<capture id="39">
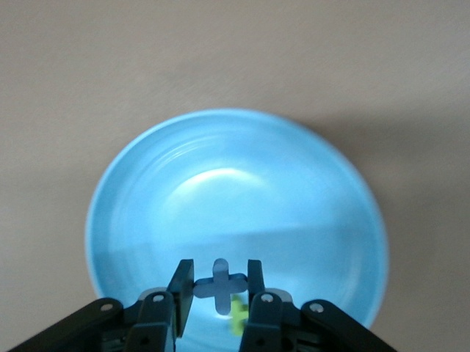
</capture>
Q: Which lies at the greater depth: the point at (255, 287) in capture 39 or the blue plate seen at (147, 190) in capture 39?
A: blue plate seen at (147, 190) in capture 39
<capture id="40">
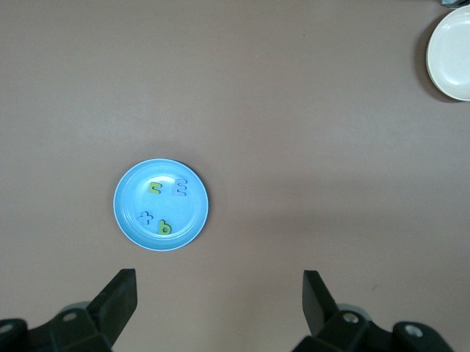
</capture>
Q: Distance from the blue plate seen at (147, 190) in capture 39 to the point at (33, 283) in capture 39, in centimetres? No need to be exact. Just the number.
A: 15
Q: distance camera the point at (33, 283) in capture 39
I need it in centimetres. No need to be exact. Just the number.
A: 25
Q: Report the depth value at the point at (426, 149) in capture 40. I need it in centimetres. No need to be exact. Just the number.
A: 65
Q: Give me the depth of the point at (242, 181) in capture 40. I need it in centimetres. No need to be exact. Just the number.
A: 63
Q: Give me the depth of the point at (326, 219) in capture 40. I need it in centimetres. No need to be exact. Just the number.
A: 65
